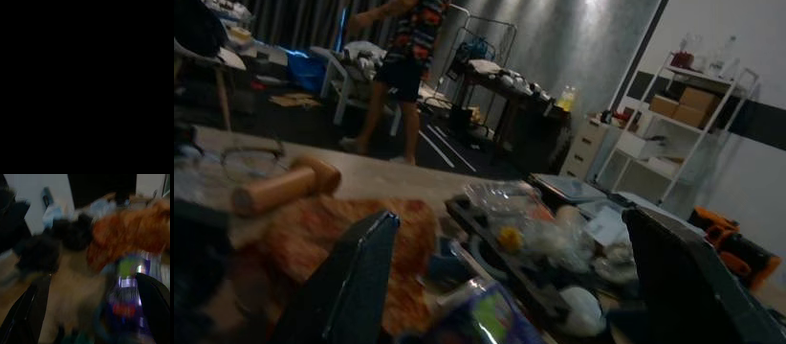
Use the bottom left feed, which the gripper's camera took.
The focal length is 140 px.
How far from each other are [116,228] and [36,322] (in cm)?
22.6

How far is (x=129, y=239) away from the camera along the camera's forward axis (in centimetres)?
25.2

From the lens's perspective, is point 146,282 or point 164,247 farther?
point 164,247

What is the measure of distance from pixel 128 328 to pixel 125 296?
3.2 cm

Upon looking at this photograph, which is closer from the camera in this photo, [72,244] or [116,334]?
[116,334]

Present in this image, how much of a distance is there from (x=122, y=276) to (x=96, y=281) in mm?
83

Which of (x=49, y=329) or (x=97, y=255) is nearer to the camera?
(x=49, y=329)

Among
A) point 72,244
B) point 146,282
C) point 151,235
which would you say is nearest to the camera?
point 146,282

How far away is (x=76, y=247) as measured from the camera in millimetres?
333

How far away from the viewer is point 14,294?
27.0cm

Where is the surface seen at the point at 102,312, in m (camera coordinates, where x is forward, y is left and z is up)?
(0.194, -0.023, -0.071)

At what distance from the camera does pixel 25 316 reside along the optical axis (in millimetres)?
66

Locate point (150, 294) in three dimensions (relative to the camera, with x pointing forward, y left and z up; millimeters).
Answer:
(87, -39, -21)

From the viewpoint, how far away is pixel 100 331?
0.575 feet

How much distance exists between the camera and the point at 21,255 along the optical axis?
25.4cm

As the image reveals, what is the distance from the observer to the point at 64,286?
26.2cm

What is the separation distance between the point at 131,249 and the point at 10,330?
22.5 centimetres

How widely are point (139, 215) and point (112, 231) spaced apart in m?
0.055

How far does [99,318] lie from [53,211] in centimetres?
34.4

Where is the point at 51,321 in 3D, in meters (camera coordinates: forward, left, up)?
(0.214, 0.050, -0.091)

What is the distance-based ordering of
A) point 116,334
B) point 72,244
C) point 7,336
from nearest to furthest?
point 7,336 → point 116,334 → point 72,244

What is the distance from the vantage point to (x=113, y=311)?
0.157 meters

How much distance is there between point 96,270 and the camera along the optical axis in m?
0.276
